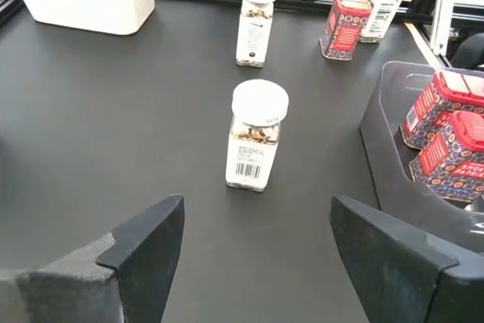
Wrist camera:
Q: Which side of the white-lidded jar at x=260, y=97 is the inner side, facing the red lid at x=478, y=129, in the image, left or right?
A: right
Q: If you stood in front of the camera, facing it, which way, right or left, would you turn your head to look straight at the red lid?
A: left
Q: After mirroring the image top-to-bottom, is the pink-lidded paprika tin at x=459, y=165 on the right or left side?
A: right
